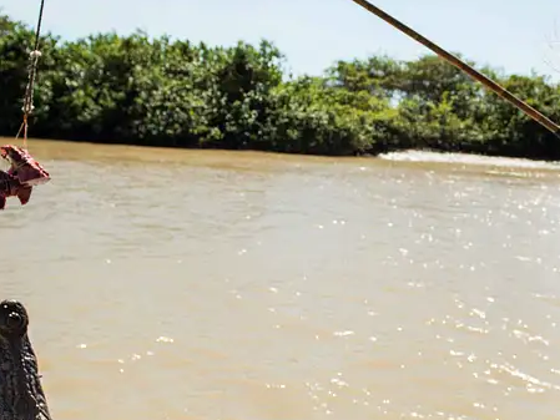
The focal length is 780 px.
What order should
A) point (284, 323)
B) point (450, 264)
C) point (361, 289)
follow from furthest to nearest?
point (450, 264) → point (361, 289) → point (284, 323)

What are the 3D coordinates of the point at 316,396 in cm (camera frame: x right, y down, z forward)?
(25, 129, 537)

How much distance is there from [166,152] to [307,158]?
4.68 meters

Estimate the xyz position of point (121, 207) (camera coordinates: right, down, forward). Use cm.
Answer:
(-241, -3, 1290)

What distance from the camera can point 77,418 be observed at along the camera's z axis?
16.3 feet

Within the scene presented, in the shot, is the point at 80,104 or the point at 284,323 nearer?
the point at 284,323

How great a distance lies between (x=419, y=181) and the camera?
21.6m

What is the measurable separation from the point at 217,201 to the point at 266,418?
950cm

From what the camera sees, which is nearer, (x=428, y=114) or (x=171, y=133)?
(x=171, y=133)

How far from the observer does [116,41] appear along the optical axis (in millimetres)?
30774

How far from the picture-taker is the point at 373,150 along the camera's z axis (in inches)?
1189

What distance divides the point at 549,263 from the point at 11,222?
719 centimetres

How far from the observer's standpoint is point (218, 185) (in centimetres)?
1687

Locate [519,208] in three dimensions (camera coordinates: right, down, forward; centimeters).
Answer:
(518, -4, 1642)

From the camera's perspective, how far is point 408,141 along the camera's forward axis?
3122cm

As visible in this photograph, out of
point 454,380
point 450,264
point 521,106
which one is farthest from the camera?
point 450,264

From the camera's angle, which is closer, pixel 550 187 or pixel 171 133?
pixel 550 187

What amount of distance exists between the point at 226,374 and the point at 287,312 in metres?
1.70

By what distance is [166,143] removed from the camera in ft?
91.6

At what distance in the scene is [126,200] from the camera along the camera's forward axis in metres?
13.8

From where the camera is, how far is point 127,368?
581cm

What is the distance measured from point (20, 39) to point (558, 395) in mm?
26847

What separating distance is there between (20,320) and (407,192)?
654 inches
